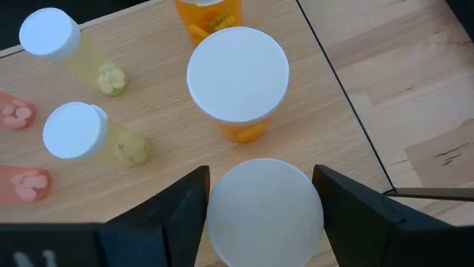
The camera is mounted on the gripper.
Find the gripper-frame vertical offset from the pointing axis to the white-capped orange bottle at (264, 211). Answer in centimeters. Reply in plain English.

In the wrist camera image, the vertical offset of the white-capped orange bottle at (264, 211) from the gripper's pointing line is 0.3 cm down.

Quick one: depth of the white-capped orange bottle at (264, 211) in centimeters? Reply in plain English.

The scene depth at the white-capped orange bottle at (264, 211) is 9.0 cm.

